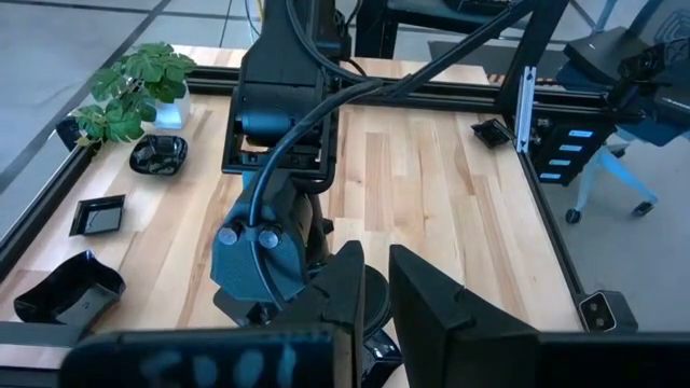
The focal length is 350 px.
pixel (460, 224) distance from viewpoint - 520 millimetres
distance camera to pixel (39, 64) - 2189 millimetres
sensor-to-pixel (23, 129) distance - 1819 millimetres
